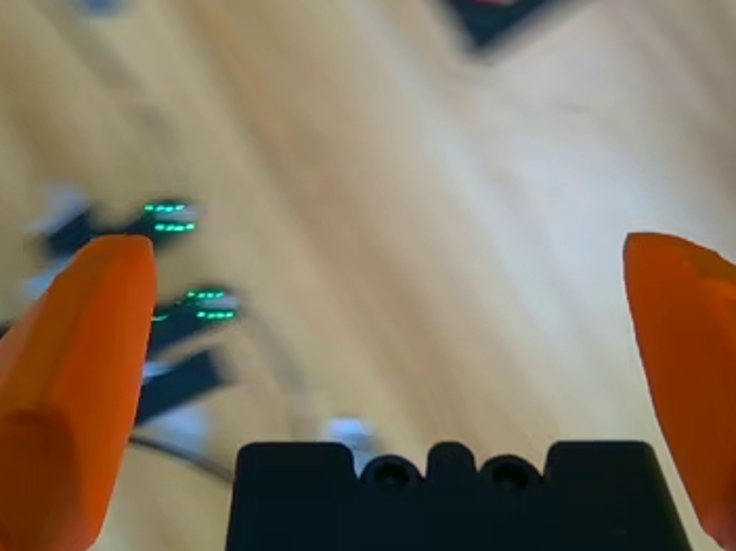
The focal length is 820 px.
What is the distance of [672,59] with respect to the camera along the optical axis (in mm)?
332

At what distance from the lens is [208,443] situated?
1.595ft

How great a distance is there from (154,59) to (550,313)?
25.2 cm

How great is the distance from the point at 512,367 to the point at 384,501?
1.054 feet

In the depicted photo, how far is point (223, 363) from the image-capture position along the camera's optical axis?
469 mm

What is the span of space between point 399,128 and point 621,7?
114 mm

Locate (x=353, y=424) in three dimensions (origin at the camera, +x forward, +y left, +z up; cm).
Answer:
(43.9, 0.8, -7.8)

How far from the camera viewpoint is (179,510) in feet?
1.670

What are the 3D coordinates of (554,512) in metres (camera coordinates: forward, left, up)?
(0.078, -0.017, -0.022)

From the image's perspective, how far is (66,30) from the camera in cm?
46.8

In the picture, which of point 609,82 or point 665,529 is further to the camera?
point 609,82

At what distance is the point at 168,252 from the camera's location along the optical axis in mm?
470

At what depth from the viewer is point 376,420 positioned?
0.432 meters

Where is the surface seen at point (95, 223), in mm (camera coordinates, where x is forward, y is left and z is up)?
(490, 163, 32)

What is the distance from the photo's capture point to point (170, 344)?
1.585 feet

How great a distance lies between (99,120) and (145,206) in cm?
5.8

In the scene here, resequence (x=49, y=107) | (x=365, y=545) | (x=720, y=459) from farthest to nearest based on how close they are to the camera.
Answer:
(x=49, y=107) → (x=720, y=459) → (x=365, y=545)

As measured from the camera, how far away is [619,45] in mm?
339

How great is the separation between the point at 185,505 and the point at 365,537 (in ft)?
1.503

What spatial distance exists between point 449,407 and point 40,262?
10.96 inches

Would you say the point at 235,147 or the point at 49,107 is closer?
the point at 235,147

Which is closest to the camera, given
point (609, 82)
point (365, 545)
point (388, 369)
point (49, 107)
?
point (365, 545)
